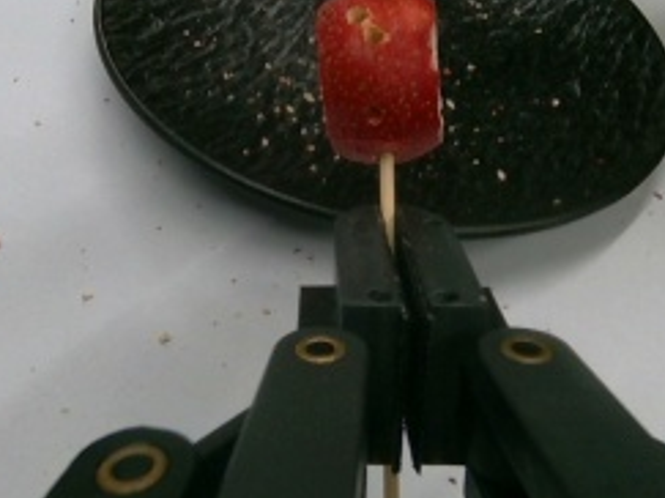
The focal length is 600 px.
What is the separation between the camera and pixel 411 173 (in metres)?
0.18

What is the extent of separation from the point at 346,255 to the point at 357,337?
0.060 feet

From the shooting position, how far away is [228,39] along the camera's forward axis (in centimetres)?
20.7

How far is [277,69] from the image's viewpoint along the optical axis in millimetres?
204

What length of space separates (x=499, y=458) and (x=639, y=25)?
22.0 cm

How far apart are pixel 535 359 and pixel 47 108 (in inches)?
7.11

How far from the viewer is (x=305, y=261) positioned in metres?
0.17

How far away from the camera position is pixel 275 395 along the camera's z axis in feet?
0.21

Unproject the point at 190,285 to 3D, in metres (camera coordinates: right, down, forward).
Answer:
(-0.039, 0.010, 0.162)

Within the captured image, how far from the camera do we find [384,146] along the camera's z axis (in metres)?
0.10

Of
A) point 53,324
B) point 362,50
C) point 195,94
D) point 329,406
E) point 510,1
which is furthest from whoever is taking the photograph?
point 510,1

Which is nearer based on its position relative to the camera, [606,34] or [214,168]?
[214,168]

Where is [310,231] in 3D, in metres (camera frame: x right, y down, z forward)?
(-0.007, -0.005, 0.178)

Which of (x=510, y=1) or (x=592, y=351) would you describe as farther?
(x=510, y=1)

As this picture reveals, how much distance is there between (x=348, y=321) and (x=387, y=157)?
0.101 feet

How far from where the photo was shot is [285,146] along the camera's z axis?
0.18 metres

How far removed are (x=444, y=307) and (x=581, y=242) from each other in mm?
131

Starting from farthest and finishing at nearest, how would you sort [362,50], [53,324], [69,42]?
[69,42] → [53,324] → [362,50]

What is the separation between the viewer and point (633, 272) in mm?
185

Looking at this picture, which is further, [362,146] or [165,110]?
[165,110]

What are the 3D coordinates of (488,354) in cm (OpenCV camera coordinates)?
(1.9, 1.3, 7.2)

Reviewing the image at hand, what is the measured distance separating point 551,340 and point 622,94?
171mm

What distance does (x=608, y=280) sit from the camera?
18.2cm
